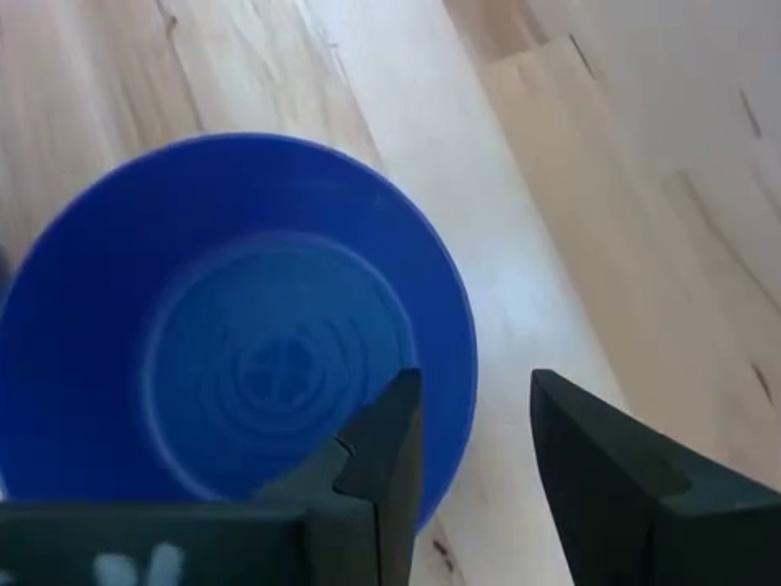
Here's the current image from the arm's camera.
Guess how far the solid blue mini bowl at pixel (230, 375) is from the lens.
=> The distance from the camera to the solid blue mini bowl at pixel (230, 375) is 17.1 cm.
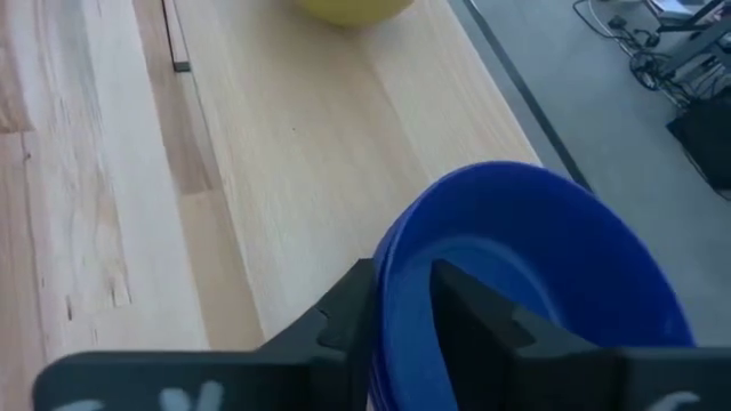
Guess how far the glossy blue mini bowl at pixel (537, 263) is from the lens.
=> The distance from the camera to the glossy blue mini bowl at pixel (537, 263) is 15.1 cm.
